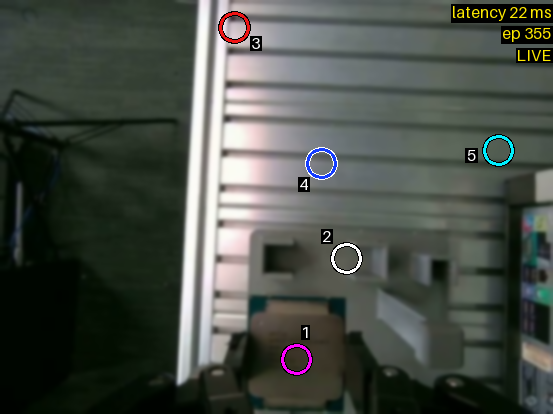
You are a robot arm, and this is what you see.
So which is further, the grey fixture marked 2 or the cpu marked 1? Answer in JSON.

{"answer": "grey fixture"}

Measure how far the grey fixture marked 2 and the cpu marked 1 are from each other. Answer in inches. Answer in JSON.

{"answer_in": 9.2}

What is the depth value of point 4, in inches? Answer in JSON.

{"answer_in": 15.2}

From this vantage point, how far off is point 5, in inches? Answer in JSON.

{"answer_in": 15.0}

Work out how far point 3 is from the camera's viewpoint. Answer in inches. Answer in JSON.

{"answer_in": 15.6}

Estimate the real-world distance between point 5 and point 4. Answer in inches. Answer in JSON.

{"answer_in": 7.9}

